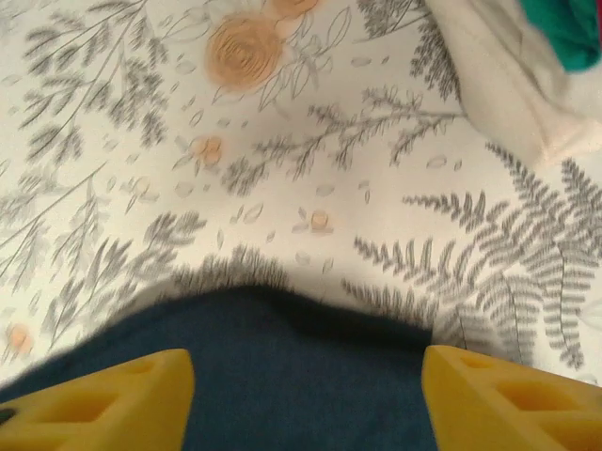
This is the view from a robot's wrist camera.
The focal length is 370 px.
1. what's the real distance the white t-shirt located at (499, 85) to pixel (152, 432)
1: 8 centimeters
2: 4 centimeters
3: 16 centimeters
3: 16 centimeters
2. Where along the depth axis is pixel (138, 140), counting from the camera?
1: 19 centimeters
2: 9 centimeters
1: 19 centimeters
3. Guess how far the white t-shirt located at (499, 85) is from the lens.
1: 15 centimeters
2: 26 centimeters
1: 15 centimeters
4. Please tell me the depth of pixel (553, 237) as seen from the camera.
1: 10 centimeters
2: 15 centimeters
2: 15 centimeters
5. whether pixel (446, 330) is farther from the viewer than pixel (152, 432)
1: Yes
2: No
1: Yes
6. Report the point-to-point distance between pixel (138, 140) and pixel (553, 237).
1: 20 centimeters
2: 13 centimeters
1: 20 centimeters
